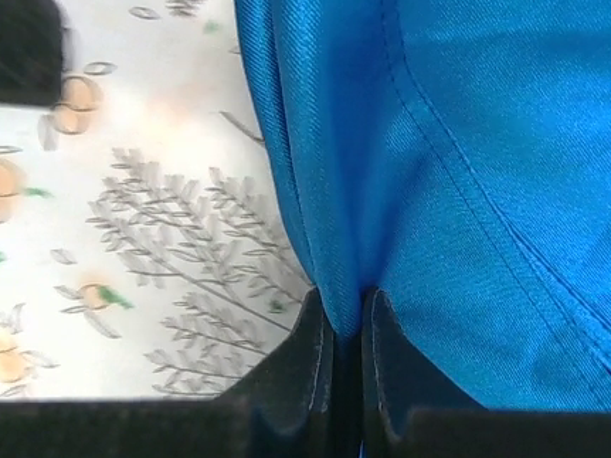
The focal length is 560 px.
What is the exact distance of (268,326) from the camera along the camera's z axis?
16.2 centimetres

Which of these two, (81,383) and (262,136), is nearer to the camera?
(262,136)

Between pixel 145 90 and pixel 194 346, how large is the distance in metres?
0.07

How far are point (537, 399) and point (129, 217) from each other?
0.416 feet

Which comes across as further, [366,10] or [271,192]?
[271,192]

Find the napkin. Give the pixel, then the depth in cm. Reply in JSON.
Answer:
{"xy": [542, 99], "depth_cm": 13.3}

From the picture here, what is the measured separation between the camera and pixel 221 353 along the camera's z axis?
6.60 inches

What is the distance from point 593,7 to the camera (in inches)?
4.92

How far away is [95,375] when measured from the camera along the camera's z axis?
178 mm

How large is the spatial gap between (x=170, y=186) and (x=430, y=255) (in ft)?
0.24

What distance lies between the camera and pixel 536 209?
0.14 metres

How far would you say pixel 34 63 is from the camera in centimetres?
7.1

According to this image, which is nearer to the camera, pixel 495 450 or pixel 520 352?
pixel 495 450

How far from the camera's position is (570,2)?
12.5 centimetres

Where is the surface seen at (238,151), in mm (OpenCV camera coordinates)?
(-17, -21, 151)

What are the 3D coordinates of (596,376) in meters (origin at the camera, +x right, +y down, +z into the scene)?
(0.081, 0.041, 0.148)

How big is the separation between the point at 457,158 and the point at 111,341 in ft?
0.38

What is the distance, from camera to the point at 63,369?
0.591ft
